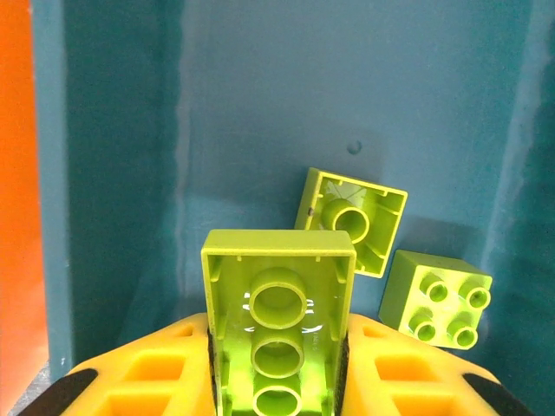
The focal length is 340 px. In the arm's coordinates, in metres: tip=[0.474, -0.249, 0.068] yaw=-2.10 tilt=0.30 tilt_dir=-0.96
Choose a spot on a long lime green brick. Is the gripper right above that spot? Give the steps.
Long lime green brick: pixel (278, 286)
Where the gripper would land: (277, 334)
Offset right in the image ≈ -0.002 m
Offset up in the image ≈ 0.021 m
Image right, in the arm's axes = (cos(yaw), sin(yaw)) = (cos(-2.10), sin(-2.10)) = (-0.505, -0.863)
Image up, in the arm's axes = (-sin(yaw), cos(yaw)) = (0.863, -0.505)
Move = offset right × image right + offset up × image up = -0.002 × (-0.505, -0.863) + 0.021 × (0.863, -0.505) = (0.019, -0.009) m
Goal = tip + move = (0.474, -0.249) + (0.019, -0.009) = (0.493, -0.258) m
Distance to move = √(0.019² + (-0.009)²) = 0.021 m
Lined up (within 0.02 m)? 0.021 ≥ 0.02, so no
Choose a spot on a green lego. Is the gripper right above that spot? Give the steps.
Green lego: pixel (362, 208)
Where the gripper would land: (277, 334)
Offset right in the image ≈ 0.035 m
Offset up in the image ≈ 0.029 m
Image right, in the arm's axes = (cos(yaw), sin(yaw)) = (cos(-2.10), sin(-2.10)) = (-0.505, -0.863)
Image up, in the arm's axes = (-sin(yaw), cos(yaw)) = (0.863, -0.505)
Move = offset right × image right + offset up × image up = 0.035 × (-0.505, -0.863) + 0.029 × (0.863, -0.505) = (0.007, -0.045) m
Goal = tip + move = (0.474, -0.249) + (0.007, -0.045) = (0.481, -0.294) m
Distance to move = √(0.007² + (-0.045)²) = 0.046 m
Lined up (within 0.02 m)? 0.046 ≥ 0.02, so no
